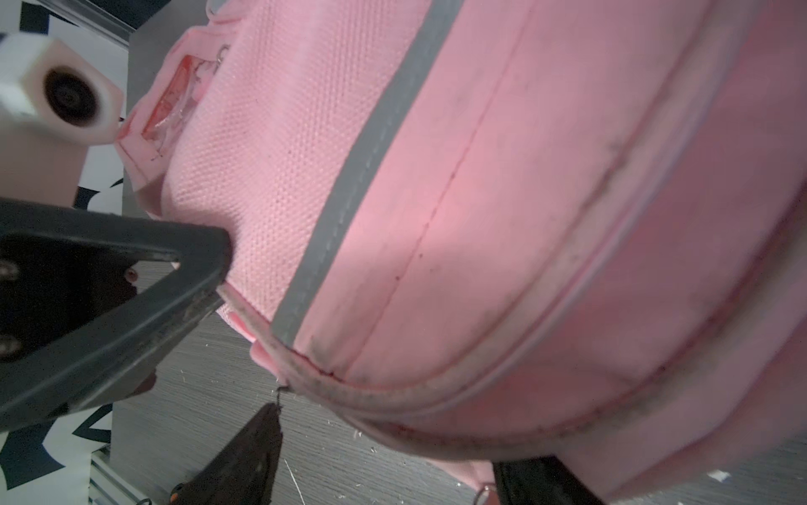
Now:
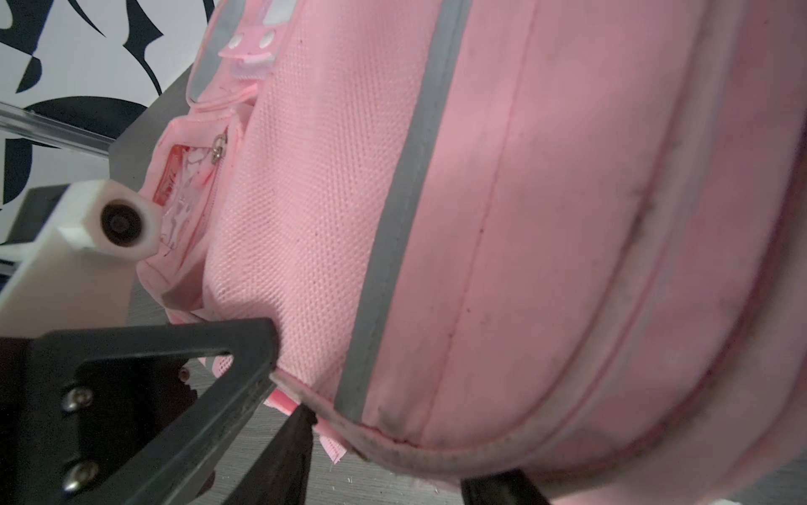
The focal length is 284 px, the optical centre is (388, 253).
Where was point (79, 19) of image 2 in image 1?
out of view
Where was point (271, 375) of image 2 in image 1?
moved
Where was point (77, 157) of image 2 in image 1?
[91, 42]
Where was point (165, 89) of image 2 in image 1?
out of view
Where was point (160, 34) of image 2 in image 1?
out of view
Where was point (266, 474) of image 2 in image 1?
on the gripper
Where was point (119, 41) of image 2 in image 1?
out of view
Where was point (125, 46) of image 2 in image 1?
out of view
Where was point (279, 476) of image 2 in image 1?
on the gripper
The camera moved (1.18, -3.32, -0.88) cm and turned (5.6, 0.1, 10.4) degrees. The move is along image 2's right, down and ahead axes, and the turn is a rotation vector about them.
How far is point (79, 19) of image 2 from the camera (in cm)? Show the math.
In image 1: out of view, so can't triangulate
Depth ≈ 37.3 cm
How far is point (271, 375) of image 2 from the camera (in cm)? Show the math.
In image 1: it moved, so can't triangulate
Depth ≈ 9.8 cm
